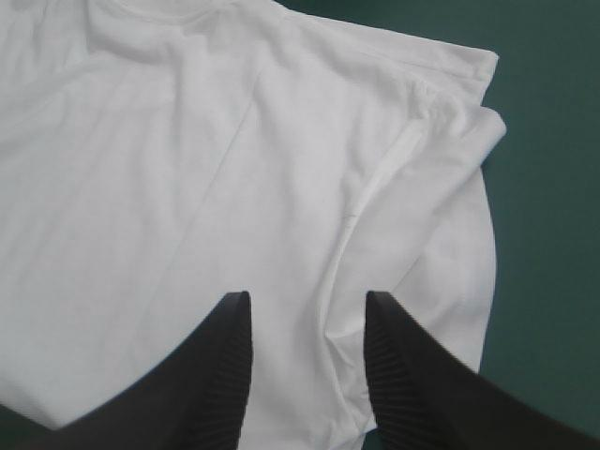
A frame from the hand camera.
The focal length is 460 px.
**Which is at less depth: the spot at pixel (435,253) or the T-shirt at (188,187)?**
the spot at pixel (435,253)

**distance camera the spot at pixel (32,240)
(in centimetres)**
33.3 cm

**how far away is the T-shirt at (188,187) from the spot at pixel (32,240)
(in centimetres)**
11.7 cm

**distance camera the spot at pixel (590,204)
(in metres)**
0.282 m

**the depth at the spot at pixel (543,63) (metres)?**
0.323 m

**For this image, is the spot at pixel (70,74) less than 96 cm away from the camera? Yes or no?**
yes

